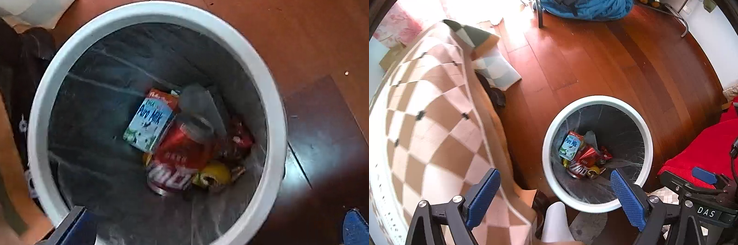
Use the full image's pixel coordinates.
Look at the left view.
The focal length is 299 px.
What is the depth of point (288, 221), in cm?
48.8
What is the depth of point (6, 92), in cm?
49.1
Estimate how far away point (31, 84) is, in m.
0.510
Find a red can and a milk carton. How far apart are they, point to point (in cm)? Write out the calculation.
Red can: at (173, 166), depth ~ 38.9 cm
Milk carton: at (149, 122), depth ~ 41.7 cm
Difference in the image plane ~ 7.0 cm
Depth difference = 41.7 - 38.9 = 2.8 cm
Total distance = sqrt(difference in the image plane**2 + depth difference**2) = sqrt(7.0**2 + 2.8**2) = 7.5 cm
